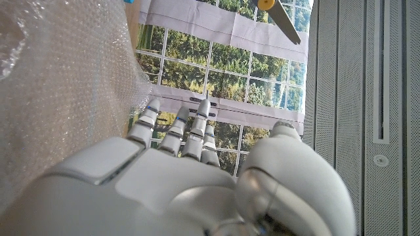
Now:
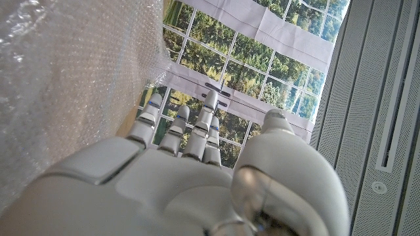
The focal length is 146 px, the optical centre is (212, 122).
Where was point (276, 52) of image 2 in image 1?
[253, 53]
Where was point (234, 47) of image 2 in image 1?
[212, 57]
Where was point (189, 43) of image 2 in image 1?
[166, 63]
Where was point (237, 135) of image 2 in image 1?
[231, 141]
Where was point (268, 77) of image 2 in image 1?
[250, 79]
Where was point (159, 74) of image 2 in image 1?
[142, 99]
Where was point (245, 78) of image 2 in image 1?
[228, 85]
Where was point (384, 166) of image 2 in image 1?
[381, 138]
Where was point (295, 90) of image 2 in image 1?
[279, 85]
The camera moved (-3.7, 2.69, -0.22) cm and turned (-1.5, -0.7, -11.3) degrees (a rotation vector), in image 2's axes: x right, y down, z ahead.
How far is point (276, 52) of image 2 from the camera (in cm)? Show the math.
In image 1: (253, 53)
Lens distortion: small, but non-square pixels can throw off triangulation
Estimated depth ≈ 68.0 cm
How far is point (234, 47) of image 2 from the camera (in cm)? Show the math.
In image 1: (212, 57)
Lens distortion: small, but non-square pixels can throw off triangulation
Estimated depth ≈ 65.4 cm
